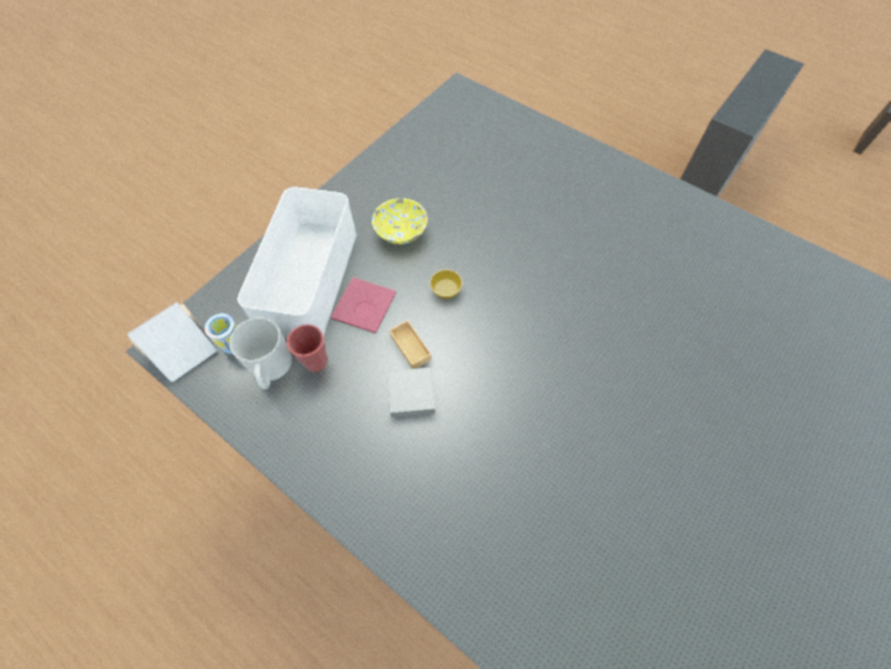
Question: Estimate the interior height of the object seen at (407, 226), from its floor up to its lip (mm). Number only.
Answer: 43

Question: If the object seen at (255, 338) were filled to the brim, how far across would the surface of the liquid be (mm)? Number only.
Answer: 90

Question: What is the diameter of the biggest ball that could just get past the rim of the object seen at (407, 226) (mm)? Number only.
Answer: 119

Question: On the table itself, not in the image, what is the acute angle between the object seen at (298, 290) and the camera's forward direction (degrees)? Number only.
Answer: 11

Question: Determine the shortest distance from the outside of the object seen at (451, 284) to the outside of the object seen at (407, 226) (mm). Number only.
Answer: 97

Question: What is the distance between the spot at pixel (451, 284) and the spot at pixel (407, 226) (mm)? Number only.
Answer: 194

